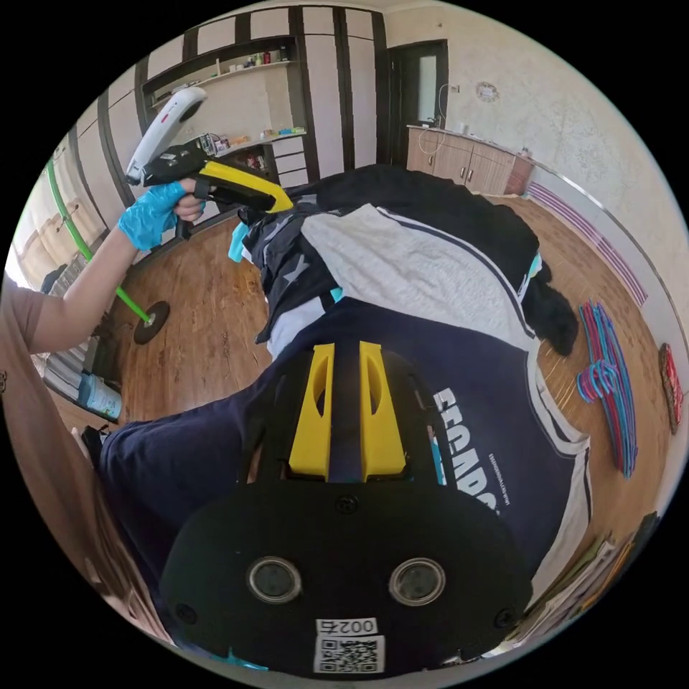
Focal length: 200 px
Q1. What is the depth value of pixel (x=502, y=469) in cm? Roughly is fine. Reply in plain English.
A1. About 19 centimetres.

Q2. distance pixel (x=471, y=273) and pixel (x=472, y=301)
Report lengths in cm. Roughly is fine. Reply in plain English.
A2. Approximately 5 centimetres.

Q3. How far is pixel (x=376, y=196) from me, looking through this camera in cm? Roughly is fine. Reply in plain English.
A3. I'd estimate 41 centimetres.

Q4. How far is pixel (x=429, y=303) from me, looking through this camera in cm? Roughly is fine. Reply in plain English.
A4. Close to 27 centimetres.

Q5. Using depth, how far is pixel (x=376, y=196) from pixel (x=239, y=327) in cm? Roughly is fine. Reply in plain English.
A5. approx 101 centimetres

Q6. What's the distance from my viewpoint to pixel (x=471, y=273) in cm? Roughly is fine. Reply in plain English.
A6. About 27 centimetres.

